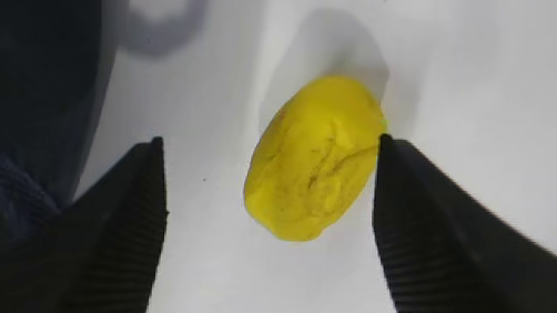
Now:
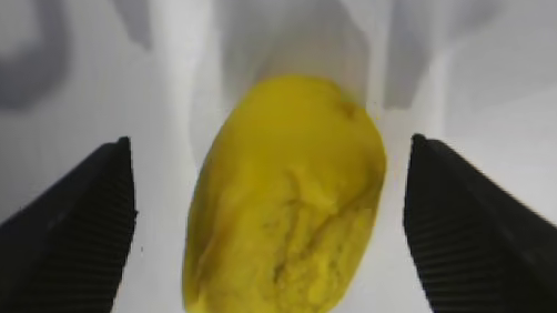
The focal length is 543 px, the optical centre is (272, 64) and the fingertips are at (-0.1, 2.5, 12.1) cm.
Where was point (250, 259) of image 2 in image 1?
[298, 169]
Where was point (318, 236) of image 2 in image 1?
[340, 165]
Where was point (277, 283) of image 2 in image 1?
[310, 188]
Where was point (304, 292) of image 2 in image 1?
[323, 199]
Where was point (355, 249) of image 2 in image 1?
[355, 186]
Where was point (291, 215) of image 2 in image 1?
[328, 148]
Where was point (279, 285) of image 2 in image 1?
[310, 189]
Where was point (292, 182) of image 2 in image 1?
[333, 128]
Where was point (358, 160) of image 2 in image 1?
[372, 128]
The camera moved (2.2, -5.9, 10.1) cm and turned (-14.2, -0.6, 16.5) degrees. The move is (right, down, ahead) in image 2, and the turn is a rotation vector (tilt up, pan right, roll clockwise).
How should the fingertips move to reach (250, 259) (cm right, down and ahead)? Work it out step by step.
Same point in image 1: (298, 169)
Lens distortion: small
With the camera's turn undone = (298, 169) rotated by (14.2, 0.6, -16.5) degrees = (312, 23)
Parallax in y = 23 - 259 = -236 px
Pixels from centre = 23 - 64 = -41 px
Depth = (focal length · move down - pixels from centre · move ahead) / parallax = (543 · (-5.9) - (-41) · 10.1) / (-236) = (-3203.7 - (-414.1)) / (-236) = -2789.6 / (-236) = 11.8 cm
Right of the camera = (x - centre x) · depth / focal length = (250 - 272) · 11.8 / 543 = -0.5 cm
Down from the camera = (y - centre y) · depth / focal length = (259 - 64) · 11.8 / 543 = 4.2 cm
Offset = (right, down, depth) - fingertips = (-0.5, 4.2, 11.8) - (-0.1, 2.5, 12.1) = (-0.4, 1.7, -0.3) cm
Would the fingertips close on that exact spot? maybe
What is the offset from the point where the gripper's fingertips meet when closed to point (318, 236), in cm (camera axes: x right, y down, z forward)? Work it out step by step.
Same point in image 1: (340, 165)
Lens distortion: small
With the camera's turn undone = (340, 165) rotated by (14.2, 0.6, -16.5) degrees = (351, 7)
Parallax in y = 7 - 236 = -229 px
Pixels from centre = 7 - 64 = -57 px
Depth = (focal length · move down - pixels from centre · move ahead) / parallax = (543 · (-5.9) - (-57) · 10.1) / (-229) = (-3203.7 - (-575.7)) / (-229) = -2628 / (-229) = 11.5 cm
Right of the camera = (x - centre x) · depth / focal length = (318 - 272) · 11.5 / 543 = 1.0 cm
Down from the camera = (y - centre y) · depth / focal length = (236 - 64) · 11.5 / 543 = 3.6 cm
Offset = (right, down, depth) - fingertips = (1.0, 3.6, 11.5) - (-0.1, 2.5, 12.1) = (1.1, 1.1, -0.6) cm
Would the fingertips close on that exact spot? yes
